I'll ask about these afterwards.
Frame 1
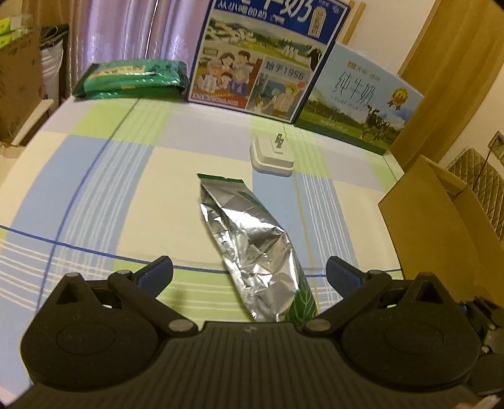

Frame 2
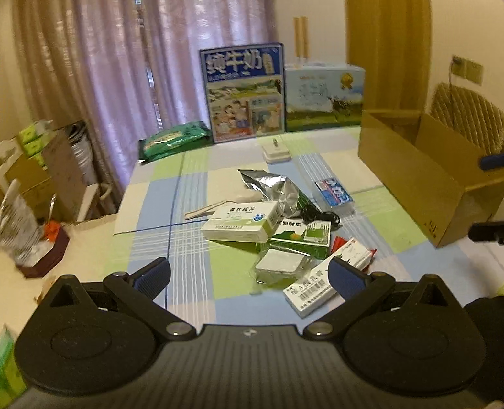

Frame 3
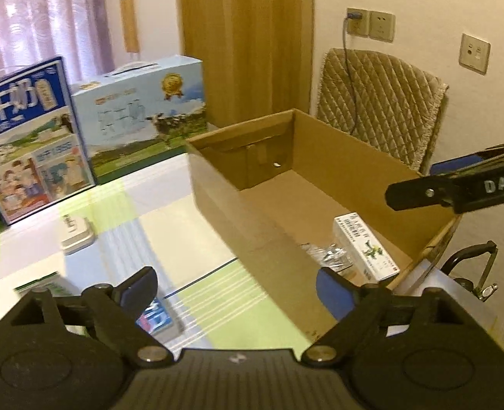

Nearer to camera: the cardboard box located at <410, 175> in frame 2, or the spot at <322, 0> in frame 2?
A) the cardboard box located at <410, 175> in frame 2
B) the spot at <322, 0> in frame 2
A
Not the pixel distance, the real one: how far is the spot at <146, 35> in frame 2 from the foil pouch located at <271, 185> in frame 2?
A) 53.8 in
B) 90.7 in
A
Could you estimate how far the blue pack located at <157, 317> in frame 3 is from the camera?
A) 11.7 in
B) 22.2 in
A
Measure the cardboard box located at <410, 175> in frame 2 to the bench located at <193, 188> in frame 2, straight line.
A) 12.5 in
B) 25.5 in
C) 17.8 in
C
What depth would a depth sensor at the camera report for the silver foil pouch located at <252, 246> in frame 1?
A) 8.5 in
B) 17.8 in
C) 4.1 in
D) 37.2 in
A
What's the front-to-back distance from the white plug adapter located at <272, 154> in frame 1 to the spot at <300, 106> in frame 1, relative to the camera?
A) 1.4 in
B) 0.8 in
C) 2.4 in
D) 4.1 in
D
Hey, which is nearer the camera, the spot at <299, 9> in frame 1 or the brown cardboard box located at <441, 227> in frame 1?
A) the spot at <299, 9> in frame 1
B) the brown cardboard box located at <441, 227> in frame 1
B
